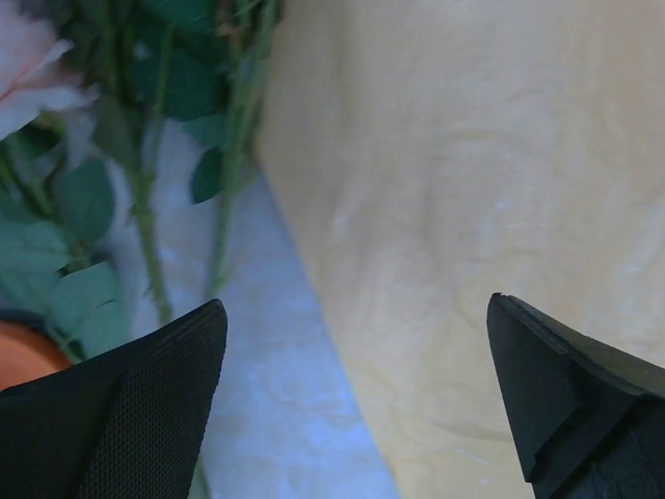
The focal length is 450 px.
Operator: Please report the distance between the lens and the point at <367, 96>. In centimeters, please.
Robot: 23.2
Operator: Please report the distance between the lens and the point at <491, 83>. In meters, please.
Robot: 0.225
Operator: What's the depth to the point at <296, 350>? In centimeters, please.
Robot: 26.1
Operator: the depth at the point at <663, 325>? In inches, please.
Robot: 11.1
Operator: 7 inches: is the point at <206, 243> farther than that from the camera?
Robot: Yes
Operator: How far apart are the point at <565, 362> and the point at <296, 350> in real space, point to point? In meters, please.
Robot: 0.184
